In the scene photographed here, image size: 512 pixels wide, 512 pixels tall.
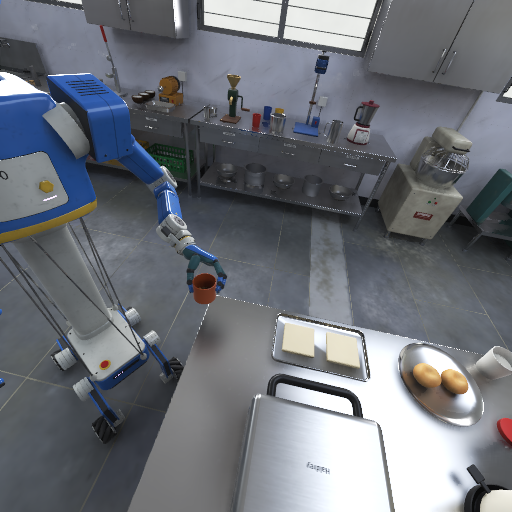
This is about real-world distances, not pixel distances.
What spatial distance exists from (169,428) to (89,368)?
2.577 ft

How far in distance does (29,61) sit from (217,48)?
2.20 meters

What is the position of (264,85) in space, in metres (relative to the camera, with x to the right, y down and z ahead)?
(0.088, -1.771, 2.604)

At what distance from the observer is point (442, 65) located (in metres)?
2.02

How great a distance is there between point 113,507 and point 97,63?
3.77 m

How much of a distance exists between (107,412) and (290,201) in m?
2.30

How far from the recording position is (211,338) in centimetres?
78.3

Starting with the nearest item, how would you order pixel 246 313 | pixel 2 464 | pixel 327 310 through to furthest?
pixel 246 313 → pixel 2 464 → pixel 327 310

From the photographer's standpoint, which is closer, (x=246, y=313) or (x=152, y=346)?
(x=246, y=313)

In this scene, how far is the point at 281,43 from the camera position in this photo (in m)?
2.39

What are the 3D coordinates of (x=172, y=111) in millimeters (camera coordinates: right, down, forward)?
(-805, -1394, 2418)

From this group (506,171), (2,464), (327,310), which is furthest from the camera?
(506,171)

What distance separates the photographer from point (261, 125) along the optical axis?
2.43 metres

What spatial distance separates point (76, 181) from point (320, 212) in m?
2.68

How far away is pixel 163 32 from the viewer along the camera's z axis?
7.230 feet

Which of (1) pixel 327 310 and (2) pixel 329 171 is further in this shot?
(2) pixel 329 171

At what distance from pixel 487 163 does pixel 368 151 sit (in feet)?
5.12

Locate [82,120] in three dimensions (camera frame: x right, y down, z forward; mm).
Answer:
(-418, -326, 604)

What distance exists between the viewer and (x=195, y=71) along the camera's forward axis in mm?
2631

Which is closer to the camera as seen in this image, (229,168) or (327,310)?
(327,310)

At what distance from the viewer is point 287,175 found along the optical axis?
115.68 inches

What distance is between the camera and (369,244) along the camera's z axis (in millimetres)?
2671

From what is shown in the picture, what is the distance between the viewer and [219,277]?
0.72 metres
